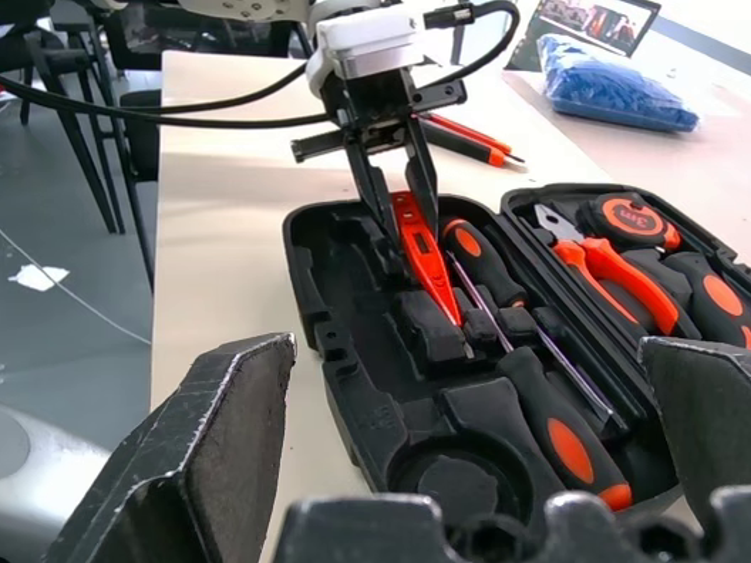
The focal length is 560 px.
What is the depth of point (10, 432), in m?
0.356
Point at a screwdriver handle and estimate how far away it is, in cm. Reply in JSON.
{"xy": [572, 448], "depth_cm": 23.9}
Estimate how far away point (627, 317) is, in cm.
31.0
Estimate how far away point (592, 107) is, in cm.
61.5
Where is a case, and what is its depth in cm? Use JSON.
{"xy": [427, 413], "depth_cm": 25.3}
